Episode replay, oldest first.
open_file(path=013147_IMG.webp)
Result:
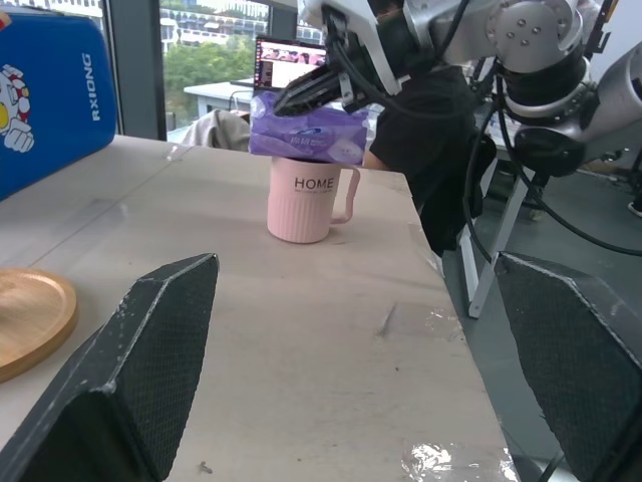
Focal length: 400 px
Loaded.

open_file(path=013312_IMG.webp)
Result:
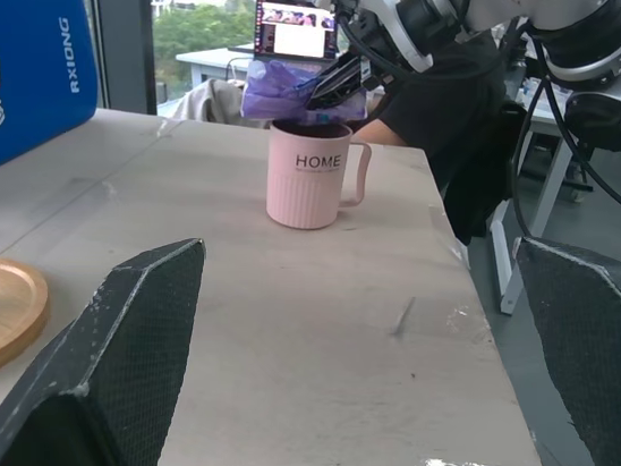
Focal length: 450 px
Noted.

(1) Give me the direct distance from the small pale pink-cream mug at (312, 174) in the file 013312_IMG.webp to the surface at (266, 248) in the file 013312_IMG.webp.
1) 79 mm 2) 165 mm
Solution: 1
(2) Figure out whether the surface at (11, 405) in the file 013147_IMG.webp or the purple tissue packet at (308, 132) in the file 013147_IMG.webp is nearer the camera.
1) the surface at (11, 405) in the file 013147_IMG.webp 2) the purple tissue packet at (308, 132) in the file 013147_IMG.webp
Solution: 1
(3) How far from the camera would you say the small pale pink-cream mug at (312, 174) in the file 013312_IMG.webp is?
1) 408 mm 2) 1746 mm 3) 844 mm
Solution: 1
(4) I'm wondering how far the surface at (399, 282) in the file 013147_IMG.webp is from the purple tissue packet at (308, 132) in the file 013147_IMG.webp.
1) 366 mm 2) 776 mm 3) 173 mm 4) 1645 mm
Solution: 3
